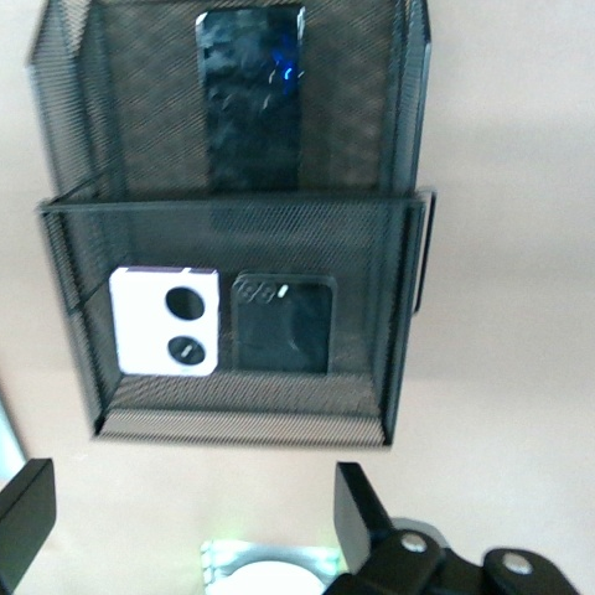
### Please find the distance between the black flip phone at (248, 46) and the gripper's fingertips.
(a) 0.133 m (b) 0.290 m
(b)

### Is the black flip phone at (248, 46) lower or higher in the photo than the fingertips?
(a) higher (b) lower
(a)

